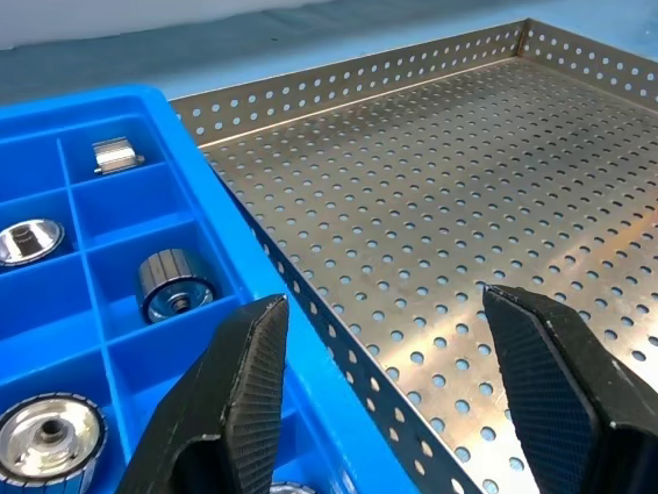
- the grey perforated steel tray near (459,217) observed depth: 302 mm
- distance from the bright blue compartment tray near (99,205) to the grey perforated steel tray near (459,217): 216 mm
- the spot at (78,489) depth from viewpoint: 152 mm
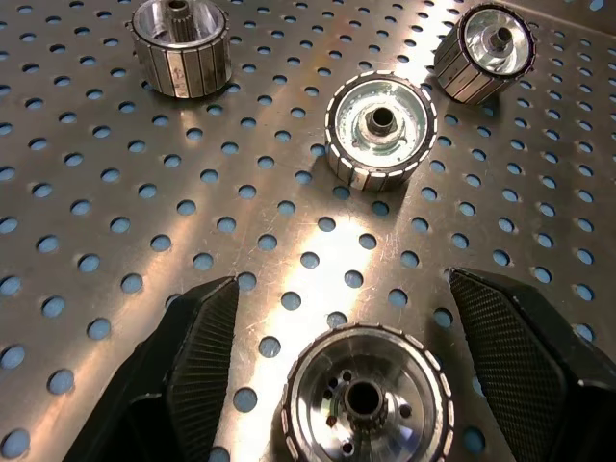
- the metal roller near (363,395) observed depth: 90 mm
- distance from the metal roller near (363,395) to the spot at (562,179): 130 mm
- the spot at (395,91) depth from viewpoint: 133 mm
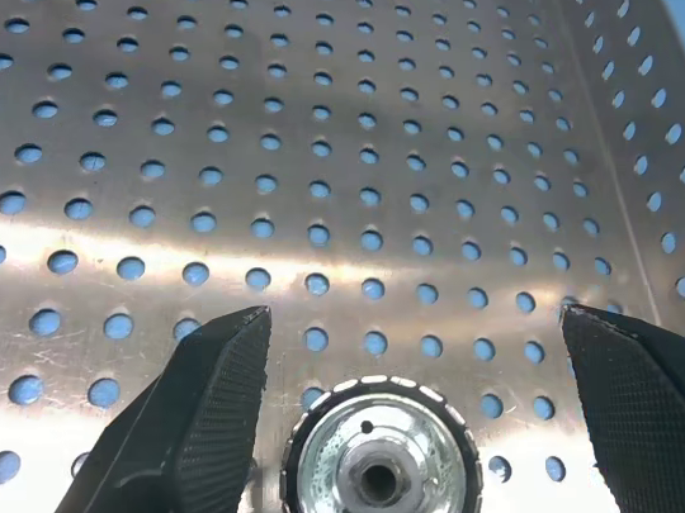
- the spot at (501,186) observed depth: 209 mm
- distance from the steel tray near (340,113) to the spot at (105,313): 117 mm
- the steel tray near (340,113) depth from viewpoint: 206 mm
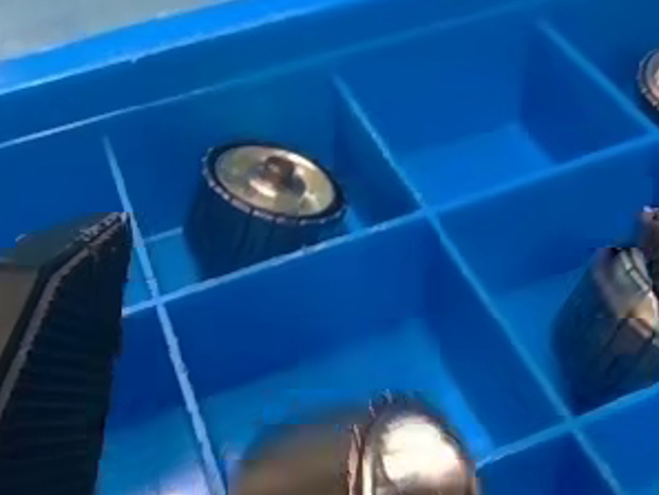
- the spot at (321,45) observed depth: 185 mm
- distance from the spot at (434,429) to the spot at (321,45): 89 mm
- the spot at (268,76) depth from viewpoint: 183 mm
